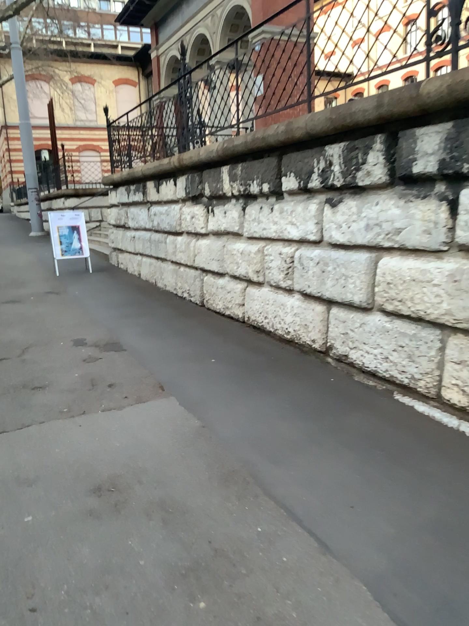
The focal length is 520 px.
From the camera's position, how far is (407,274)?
3449mm

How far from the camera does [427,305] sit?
10.8 feet

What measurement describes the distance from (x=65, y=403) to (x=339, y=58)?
3.30 meters

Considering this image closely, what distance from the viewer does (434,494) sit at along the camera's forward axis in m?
2.48

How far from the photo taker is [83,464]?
2.86 metres

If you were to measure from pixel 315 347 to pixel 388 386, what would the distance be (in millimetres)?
883

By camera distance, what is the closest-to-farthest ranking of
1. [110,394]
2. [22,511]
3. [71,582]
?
[71,582]
[22,511]
[110,394]

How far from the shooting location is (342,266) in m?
4.08

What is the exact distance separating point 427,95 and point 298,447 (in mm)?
2190

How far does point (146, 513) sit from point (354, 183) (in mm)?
2764

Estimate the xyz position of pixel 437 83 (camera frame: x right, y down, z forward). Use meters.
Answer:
(1.17, -1.28, 3.01)

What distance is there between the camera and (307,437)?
309cm

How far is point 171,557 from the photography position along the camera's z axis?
83.4 inches

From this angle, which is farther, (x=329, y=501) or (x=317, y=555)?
(x=329, y=501)

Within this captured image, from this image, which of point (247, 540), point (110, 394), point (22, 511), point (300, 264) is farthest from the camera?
point (300, 264)

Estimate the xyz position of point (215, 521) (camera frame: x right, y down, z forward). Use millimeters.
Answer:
(-83, 961, 2346)

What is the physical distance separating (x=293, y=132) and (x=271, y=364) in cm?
199

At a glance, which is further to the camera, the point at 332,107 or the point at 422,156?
the point at 332,107

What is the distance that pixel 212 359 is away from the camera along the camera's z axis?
4559 mm

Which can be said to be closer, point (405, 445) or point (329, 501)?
point (329, 501)

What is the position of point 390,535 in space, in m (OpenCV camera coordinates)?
(0.66, 0.96, 2.20)

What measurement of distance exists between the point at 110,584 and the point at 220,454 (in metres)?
1.05

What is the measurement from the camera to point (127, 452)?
117 inches
